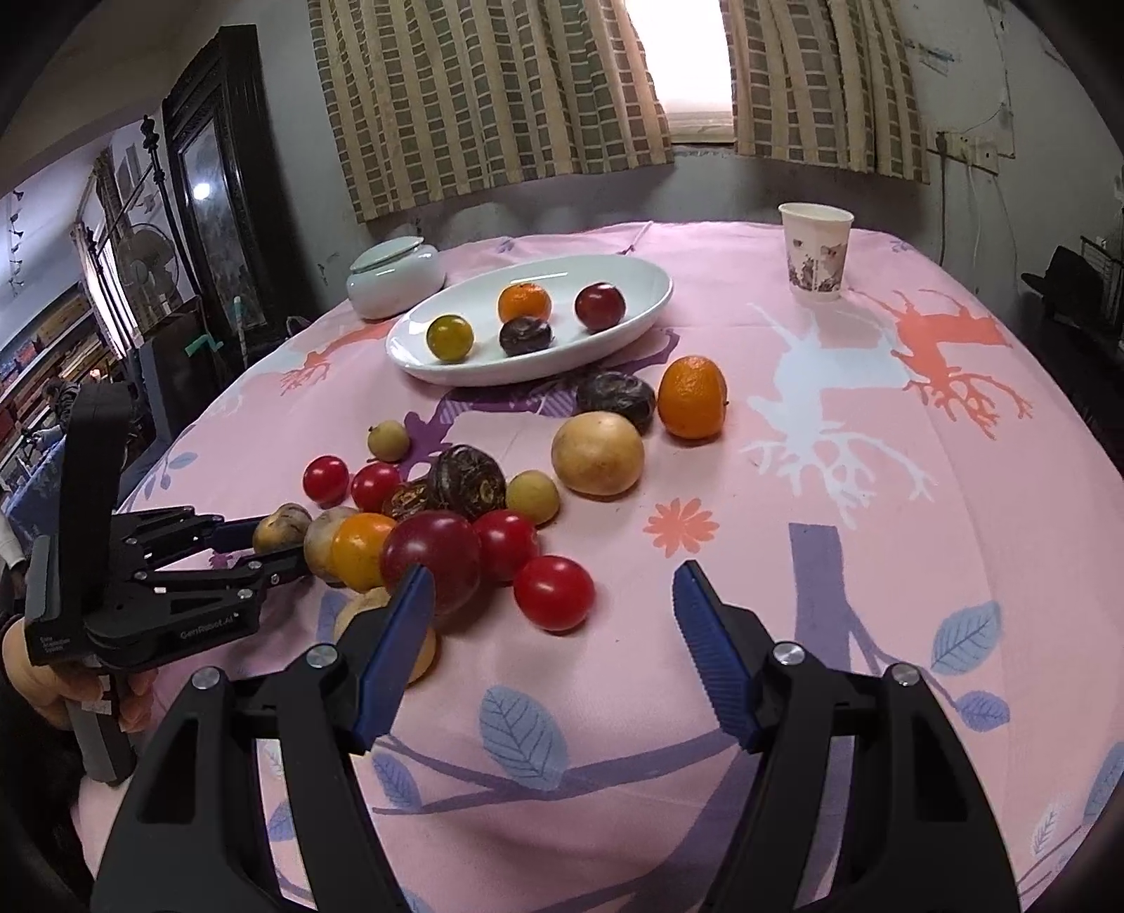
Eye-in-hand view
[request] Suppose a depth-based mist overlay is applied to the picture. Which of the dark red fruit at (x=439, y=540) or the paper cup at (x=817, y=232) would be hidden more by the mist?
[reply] the paper cup
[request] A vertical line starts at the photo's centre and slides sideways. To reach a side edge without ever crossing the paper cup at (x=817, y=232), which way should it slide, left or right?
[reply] left
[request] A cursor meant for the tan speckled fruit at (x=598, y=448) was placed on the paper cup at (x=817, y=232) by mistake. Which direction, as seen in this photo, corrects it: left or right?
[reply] left
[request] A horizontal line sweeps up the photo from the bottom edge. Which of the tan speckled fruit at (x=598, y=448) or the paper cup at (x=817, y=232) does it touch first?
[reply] the tan speckled fruit
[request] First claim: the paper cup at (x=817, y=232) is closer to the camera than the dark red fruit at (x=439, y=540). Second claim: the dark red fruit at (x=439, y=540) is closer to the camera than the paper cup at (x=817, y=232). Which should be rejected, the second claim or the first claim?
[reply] the first claim
